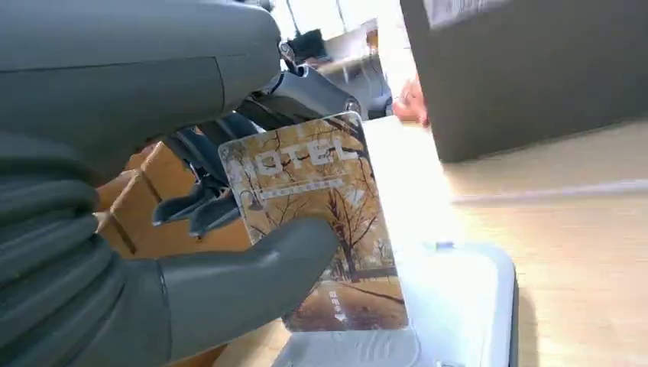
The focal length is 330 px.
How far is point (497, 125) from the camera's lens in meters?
0.241

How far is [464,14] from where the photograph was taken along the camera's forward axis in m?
0.201

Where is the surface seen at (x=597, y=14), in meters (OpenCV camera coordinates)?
(0.162, -0.102, 0.195)

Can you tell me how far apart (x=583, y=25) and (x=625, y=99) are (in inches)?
2.58

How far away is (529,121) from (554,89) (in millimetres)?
25

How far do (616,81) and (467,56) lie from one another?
0.101 meters

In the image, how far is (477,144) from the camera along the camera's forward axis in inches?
9.91

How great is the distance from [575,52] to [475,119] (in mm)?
70

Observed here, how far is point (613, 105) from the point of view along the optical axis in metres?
0.225

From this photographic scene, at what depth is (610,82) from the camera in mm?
216

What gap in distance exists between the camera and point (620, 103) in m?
0.224

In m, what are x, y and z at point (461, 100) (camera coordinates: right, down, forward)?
(0.094, -0.061, 0.233)

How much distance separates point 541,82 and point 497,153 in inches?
2.27

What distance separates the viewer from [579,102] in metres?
0.226

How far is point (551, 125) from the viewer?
0.237 metres

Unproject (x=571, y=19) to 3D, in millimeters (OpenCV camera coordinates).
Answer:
(147, -101, 197)

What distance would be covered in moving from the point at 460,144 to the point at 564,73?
0.079 meters

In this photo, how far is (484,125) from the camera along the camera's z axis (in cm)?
24.2
